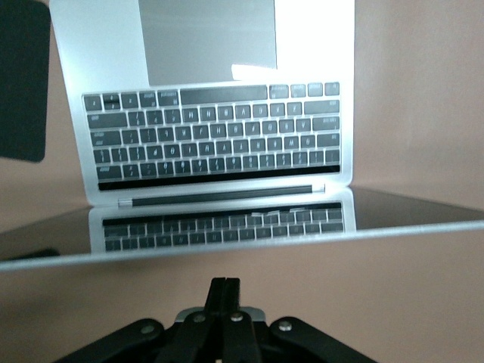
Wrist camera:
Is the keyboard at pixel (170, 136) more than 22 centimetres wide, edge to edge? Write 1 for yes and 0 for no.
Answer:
0
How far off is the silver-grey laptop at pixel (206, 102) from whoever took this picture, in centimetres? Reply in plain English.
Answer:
In this image, the depth of the silver-grey laptop at pixel (206, 102) is roughly 31.2 centimetres.
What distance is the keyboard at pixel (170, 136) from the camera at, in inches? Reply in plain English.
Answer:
Relative to the camera, the keyboard at pixel (170, 136) sits at a depth of 12.4 inches.
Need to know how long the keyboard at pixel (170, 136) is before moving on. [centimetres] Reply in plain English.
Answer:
The estimated length of the keyboard at pixel (170, 136) is 27.2 centimetres.
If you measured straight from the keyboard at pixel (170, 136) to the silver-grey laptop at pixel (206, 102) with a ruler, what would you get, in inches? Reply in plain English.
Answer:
The direct distance between the keyboard at pixel (170, 136) and the silver-grey laptop at pixel (206, 102) works out to 2.1 inches.
